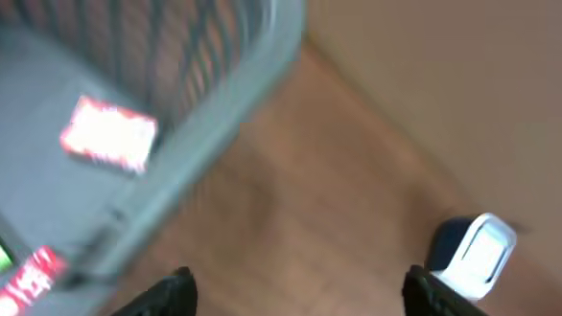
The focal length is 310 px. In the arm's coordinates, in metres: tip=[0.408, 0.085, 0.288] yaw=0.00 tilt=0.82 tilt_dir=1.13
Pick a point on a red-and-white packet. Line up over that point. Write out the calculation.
Red-and-white packet: pixel (109, 135)
Spot straight below the gripper: (191, 264)
Error right in the picture ≈ -0.098 m
Error up in the picture ≈ 0.127 m
Picture right, in the arm's axes = (cos(yaw), sin(yaw)) = (cos(0.00), sin(0.00)) = (1.000, 0.000)
Picture up, in the arm's axes = (-sin(yaw), cos(yaw)) = (0.000, 1.000)
Move = error right × picture right + error up × picture up = -0.098 × (1.000, 0.000) + 0.127 × (0.000, 1.000) = (-0.098, 0.127) m
Target = tip + move = (0.408, 0.085) + (-0.098, 0.127) = (0.310, 0.212) m
Distance to move = √((-0.098)² + 0.127²) = 0.160 m
Lined up before the move (within 0.02 m)? 0.160 ≥ 0.02, so no
